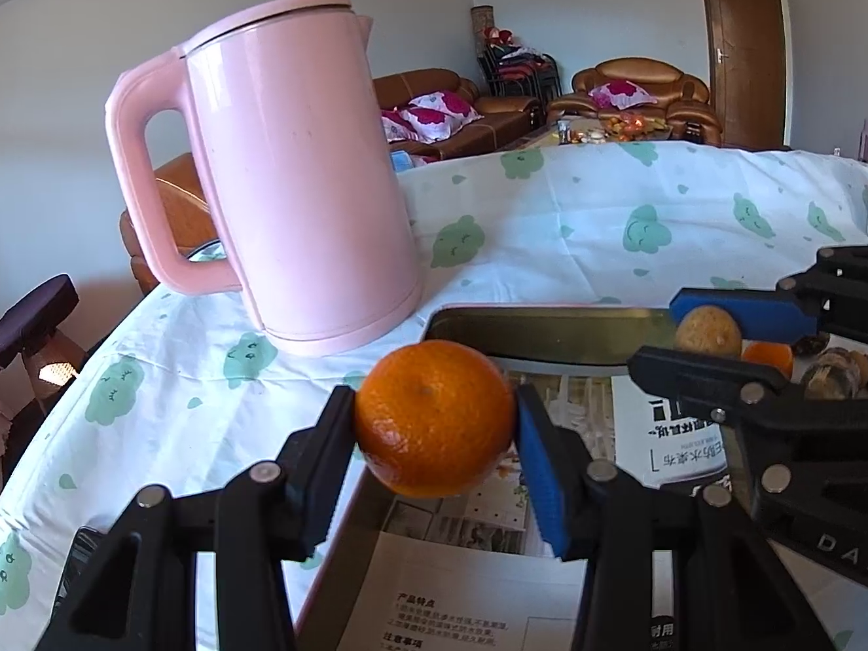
### How wide does the hand have to open to take the bright orange mandarin?
A) 0.044 meters
B) 0.129 meters
C) 0.075 meters
D) 0.026 meters
A)

### dist the cloud-print tablecloth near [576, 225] to the metal tray near [549, 330]?
A) 0.355 meters
B) 0.173 meters
B)

### Next: the tall pink kettle or the cloud-print tablecloth, which is closer to the camera?
A) the tall pink kettle
B) the cloud-print tablecloth
A)

